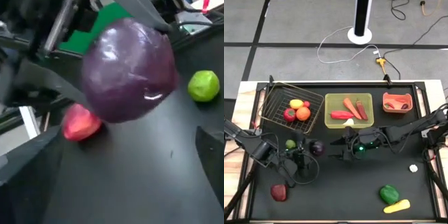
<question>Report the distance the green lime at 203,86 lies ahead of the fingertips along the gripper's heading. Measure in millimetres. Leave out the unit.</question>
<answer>228</answer>
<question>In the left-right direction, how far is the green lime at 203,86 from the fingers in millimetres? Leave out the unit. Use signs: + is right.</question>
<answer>124</answer>
